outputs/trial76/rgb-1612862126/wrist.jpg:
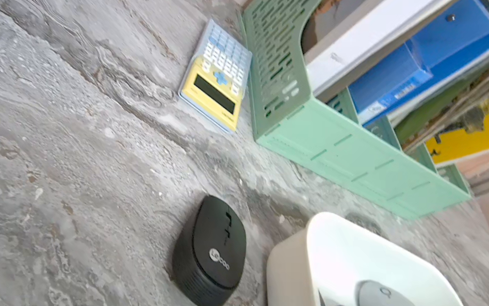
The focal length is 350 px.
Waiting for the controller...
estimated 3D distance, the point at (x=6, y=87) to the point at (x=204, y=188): 7.8 inches
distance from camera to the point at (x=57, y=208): 9.2 inches
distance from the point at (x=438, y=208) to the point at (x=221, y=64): 14.9 inches
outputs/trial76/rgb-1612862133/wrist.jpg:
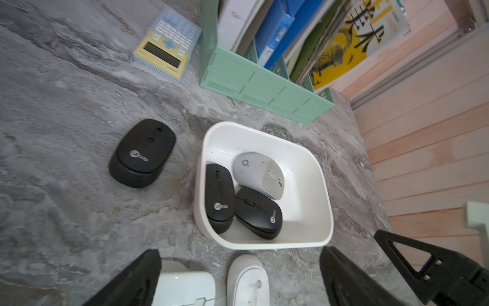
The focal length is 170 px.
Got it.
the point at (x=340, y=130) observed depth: 23.5 inches
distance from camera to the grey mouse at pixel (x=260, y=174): 11.4 inches
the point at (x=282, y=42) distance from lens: 12.1 inches
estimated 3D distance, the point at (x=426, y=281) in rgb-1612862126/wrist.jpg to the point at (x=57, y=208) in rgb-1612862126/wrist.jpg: 15.3 inches
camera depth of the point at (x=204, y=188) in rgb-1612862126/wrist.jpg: 13.5 inches
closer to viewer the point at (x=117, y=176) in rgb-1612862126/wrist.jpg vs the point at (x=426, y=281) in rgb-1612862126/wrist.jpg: the point at (x=117, y=176) in rgb-1612862126/wrist.jpg
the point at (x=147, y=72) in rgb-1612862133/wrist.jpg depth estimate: 11.5 inches
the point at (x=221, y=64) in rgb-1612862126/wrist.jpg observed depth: 17.3 inches
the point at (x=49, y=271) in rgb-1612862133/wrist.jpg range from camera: 6.4 inches
